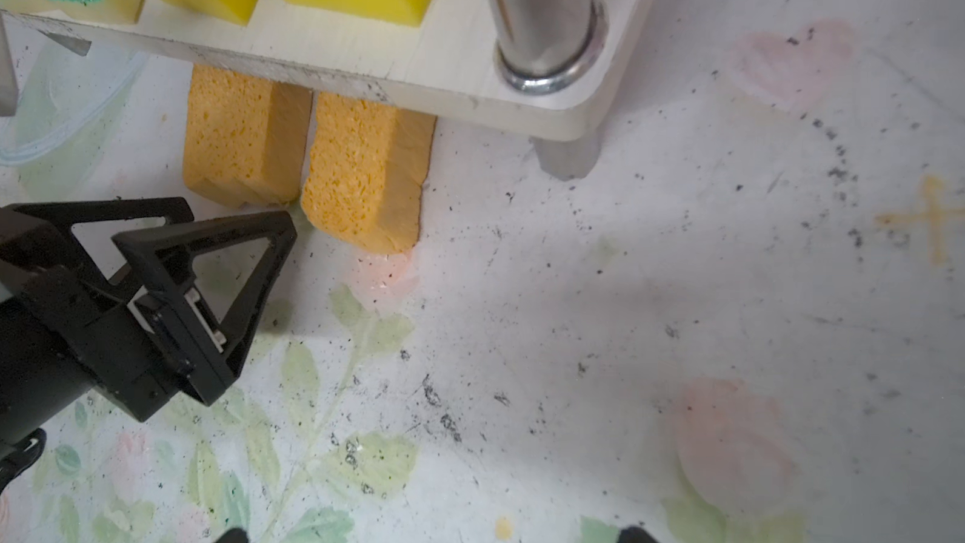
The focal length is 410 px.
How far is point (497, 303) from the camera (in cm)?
18.1
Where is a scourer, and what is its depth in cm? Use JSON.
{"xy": [373, 141], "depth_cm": 18.2}
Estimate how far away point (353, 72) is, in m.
0.15
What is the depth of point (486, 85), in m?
0.12
